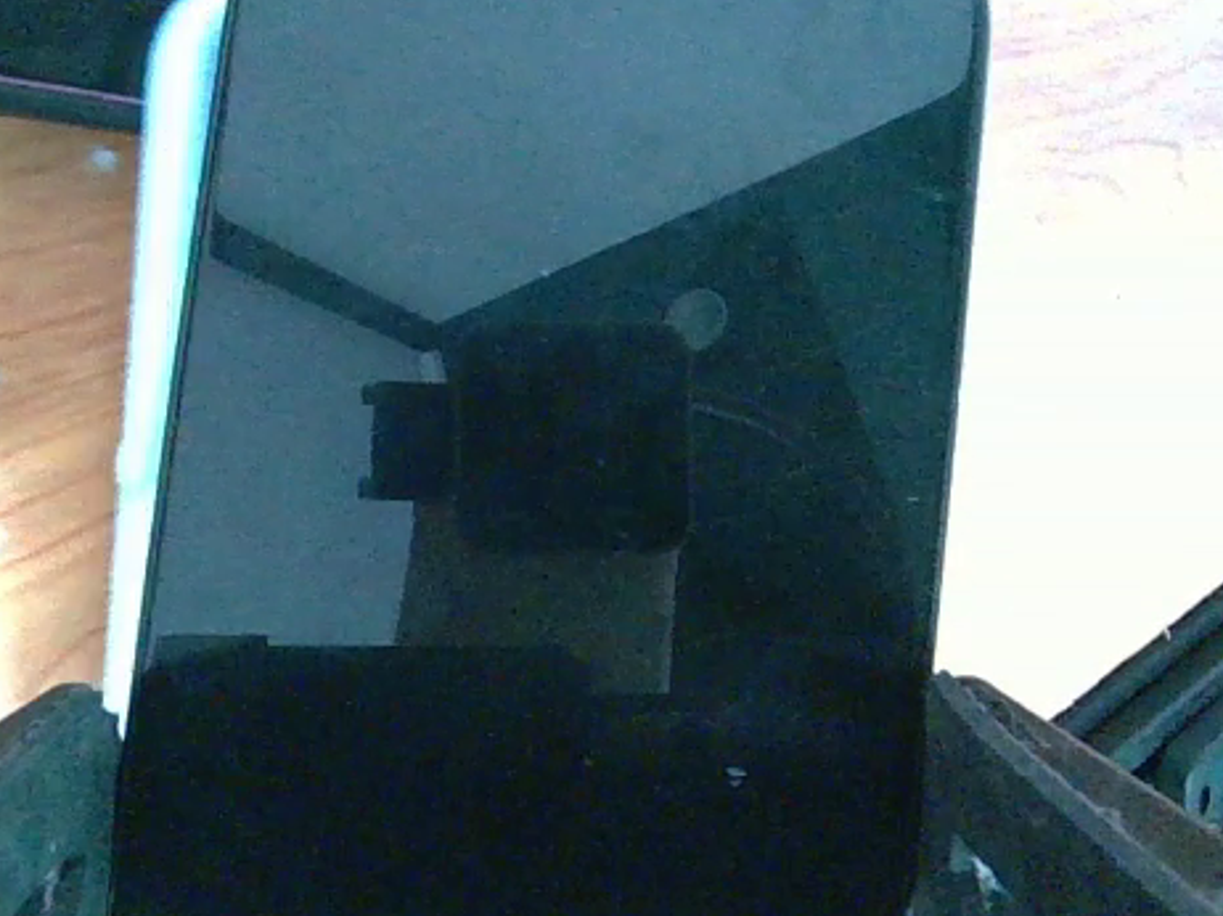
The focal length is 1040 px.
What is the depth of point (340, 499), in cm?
8.9
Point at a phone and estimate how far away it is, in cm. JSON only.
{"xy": [631, 152], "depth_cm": 9.2}
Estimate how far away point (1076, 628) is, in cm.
28.4
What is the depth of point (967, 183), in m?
0.093
